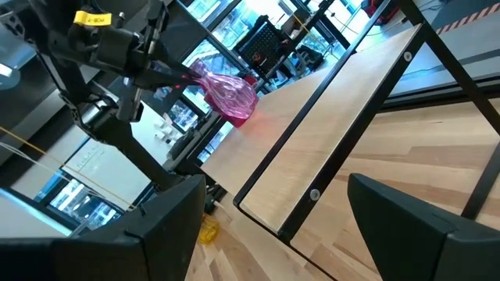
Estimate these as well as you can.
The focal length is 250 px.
Question: Lateral offset, tool tip to the black frame rail located at (426,36)?
(A) 135 millimeters to the left
(B) 135 millimeters to the right
Answer: B

Question: My hand camera: how far up or down to the black frame rail located at (426,36) from my aim?
(A) 64 millimeters up
(B) 64 millimeters down
Answer: A

Question: Along the approach direction, how far is the black frame rail located at (426,36) past the fingertips?
(A) 137 millimeters
(B) 69 millimeters
Answer: A

